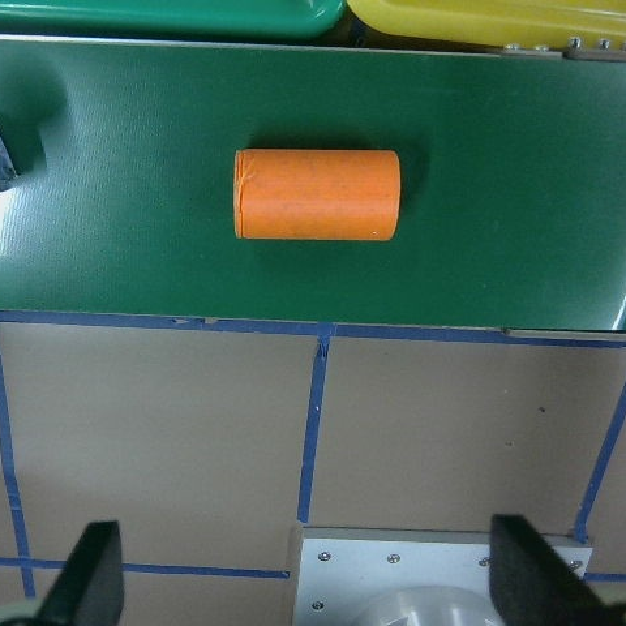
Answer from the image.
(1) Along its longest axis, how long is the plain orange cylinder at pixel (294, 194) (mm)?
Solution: 78
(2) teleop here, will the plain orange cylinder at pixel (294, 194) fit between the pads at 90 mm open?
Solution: yes
